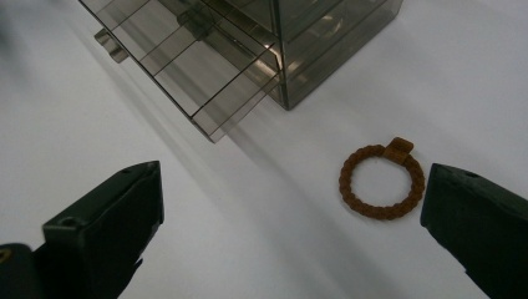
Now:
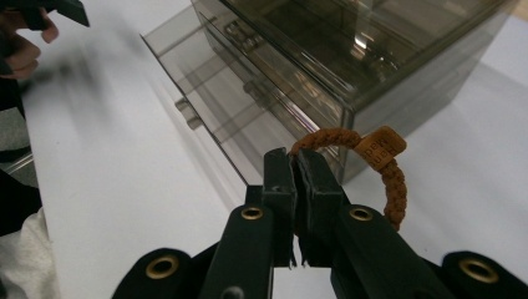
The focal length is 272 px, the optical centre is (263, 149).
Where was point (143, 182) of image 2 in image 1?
[75, 135]
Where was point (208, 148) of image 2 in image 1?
[144, 90]
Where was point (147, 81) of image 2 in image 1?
[69, 31]
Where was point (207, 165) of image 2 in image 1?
[144, 106]
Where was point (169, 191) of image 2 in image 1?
[105, 139]
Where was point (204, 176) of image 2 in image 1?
[142, 118]
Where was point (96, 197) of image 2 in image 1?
[21, 160]
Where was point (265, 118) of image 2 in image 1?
[204, 50]
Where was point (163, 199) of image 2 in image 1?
[99, 150]
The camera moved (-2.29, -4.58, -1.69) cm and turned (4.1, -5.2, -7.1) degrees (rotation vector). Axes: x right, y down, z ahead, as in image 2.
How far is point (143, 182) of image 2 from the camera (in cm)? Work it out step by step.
In image 1: (75, 135)
Lens distortion: small
Without the rotation = (75, 135) rotated by (-4.1, 5.2, 7.1) degrees = (112, 134)
Disparity in y = 134 - 182 = -48 px
Pixels from centre = 134 - 149 = -15 px
Depth = (focal length · move down - pixels from centre · move ahead) / disparity = (272 · (-4.58) - (-15) · (-1.69)) / (-48) = (-1245.76 - 25.35) / (-48) = -1271.11 / (-48) = 26.5 cm
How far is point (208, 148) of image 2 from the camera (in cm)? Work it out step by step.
In image 1: (144, 90)
Lens distortion: small
Without the rotation = (144, 90) rotated by (-4.1, 5.2, 7.1) degrees = (180, 100)
Disparity in y = 100 - 148 = -48 px
Pixels from centre = 100 - 149 = -49 px
Depth = (focal length · move down - pixels from centre · move ahead) / disparity = (272 · (-4.58) - (-49) · (-1.69)) / (-48) = (-1245.76 - 82.81) / (-48) = -1328.57 / (-48) = 27.7 cm
